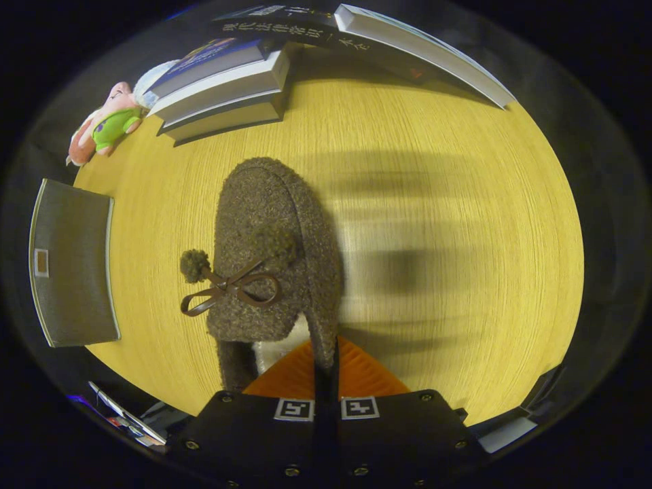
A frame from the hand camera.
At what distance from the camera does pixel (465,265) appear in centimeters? 16.6 cm
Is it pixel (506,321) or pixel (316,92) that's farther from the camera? Pixel (316,92)
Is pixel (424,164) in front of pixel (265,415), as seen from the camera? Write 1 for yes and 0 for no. 0
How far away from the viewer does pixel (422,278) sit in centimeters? 17.0 cm
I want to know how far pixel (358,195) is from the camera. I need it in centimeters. 18.7 cm
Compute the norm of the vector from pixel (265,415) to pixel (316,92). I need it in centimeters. 32.2 cm
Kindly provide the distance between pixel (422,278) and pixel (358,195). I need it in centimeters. 9.7 cm
